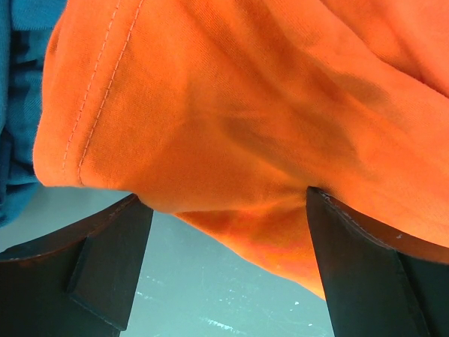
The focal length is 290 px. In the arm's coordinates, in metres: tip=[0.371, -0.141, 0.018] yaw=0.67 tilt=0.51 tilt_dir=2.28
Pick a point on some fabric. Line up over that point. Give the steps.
Fabric: at (212, 97)
Where the gripper would land: (228, 195)
Error right in the image ≈ -0.005 m
Error up in the image ≈ 0.052 m
Image right, in the arm's axes = (cos(yaw), sin(yaw)) = (cos(0.67), sin(0.67)) = (0.784, 0.621)
Image up, in the arm's axes = (-sin(yaw), cos(yaw)) = (-0.621, 0.784)
Move = error right × image right + error up × image up = -0.005 × (0.784, 0.621) + 0.052 × (-0.621, 0.784) = (-0.036, 0.038) m
Goal = tip + move = (0.371, -0.141) + (-0.036, 0.038) = (0.335, -0.103) m
Distance to move = √((-0.036)² + 0.038²) = 0.052 m
Lined up already (within 0.02 m)? 0.052 ≥ 0.02, so no
